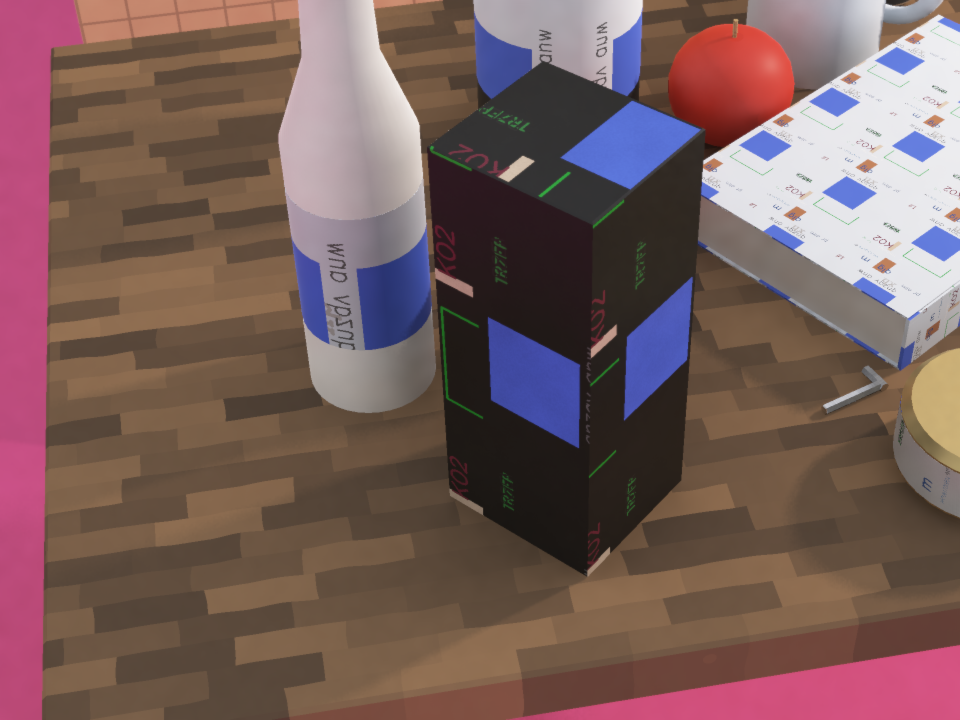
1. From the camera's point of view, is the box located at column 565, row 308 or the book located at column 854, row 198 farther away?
book
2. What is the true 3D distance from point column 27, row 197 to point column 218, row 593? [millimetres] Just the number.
1355
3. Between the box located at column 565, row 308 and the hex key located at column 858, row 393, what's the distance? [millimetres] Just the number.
220
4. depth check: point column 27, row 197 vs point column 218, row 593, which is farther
point column 27, row 197
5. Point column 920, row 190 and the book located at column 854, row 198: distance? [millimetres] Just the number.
34
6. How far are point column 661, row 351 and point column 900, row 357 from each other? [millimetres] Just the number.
172
